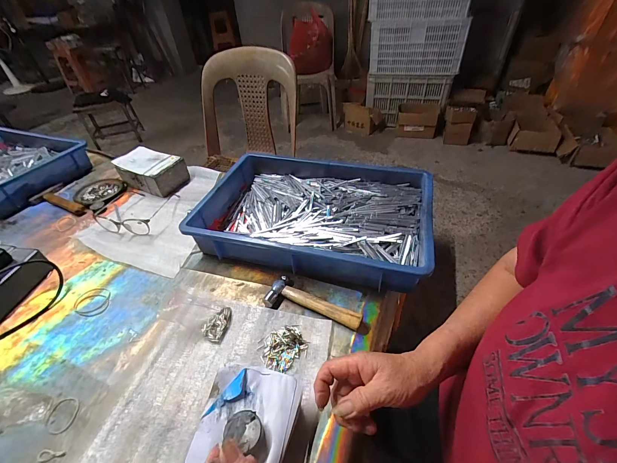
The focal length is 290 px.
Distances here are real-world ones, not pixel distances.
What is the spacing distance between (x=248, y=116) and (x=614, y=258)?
1.037 meters

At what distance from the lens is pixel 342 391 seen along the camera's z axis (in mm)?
298

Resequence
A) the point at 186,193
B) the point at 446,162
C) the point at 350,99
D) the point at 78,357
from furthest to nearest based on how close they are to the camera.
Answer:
the point at 350,99 > the point at 446,162 > the point at 186,193 > the point at 78,357

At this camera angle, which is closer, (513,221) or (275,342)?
(275,342)

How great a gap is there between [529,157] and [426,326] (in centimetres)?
112.7

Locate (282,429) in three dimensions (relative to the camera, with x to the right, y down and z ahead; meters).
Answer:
(-0.028, 0.212, 0.309)

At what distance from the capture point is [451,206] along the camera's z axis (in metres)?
1.330

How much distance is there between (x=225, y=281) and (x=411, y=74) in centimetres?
160.8

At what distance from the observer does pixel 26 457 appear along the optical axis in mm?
331

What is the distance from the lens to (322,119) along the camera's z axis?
199.2cm

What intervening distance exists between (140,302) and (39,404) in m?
0.166

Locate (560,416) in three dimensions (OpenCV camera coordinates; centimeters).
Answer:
(16.0, 11.7, 18.3)

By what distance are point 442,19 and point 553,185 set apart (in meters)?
0.921

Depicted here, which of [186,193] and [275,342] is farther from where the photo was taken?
[186,193]

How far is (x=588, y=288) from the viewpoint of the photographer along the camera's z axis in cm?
18.9

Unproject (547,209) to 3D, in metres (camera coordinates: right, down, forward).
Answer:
(1.043, -0.098, 1.253)

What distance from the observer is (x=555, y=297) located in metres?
0.211

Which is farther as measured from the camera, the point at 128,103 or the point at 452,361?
the point at 128,103

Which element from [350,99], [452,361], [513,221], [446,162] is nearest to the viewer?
[452,361]

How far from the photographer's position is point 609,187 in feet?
0.662

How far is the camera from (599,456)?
0.159 m

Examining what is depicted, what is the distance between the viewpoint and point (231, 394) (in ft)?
1.086

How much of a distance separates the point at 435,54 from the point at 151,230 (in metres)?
1.586
